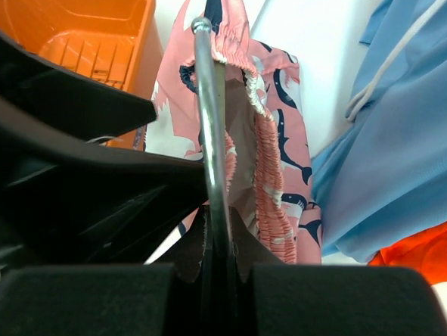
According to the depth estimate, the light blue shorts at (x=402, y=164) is 23.0 centimeters from the camera.
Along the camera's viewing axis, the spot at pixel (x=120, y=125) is 20.0 centimeters out.
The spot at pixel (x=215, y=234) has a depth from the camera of 10.5 centimeters.
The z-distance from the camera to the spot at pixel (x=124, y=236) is 12.6 centimeters.
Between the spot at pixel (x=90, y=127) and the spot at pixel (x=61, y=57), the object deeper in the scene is the spot at pixel (x=61, y=57).
